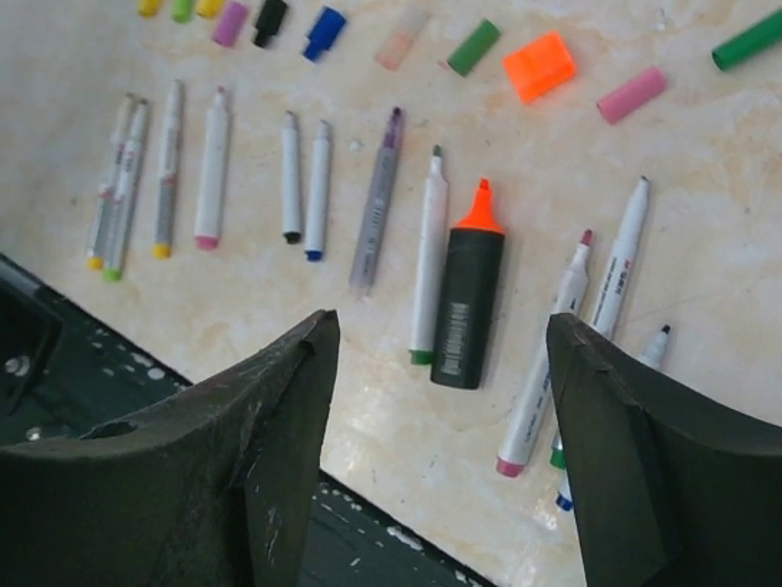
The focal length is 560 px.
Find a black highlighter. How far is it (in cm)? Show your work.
Pixel: (469, 289)
Opposite edges: (453, 386), (487, 179)
Size in the image = √((487 - 453)² + (386 - 179)²) = 210 px
Real size ≈ 9.9 cm
Distance from the camera = focal length · real size / size in the image = 560 · 9.9 / 210 = 26.4 cm
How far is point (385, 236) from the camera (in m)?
0.301
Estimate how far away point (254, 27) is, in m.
0.365
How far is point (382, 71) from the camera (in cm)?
32.9
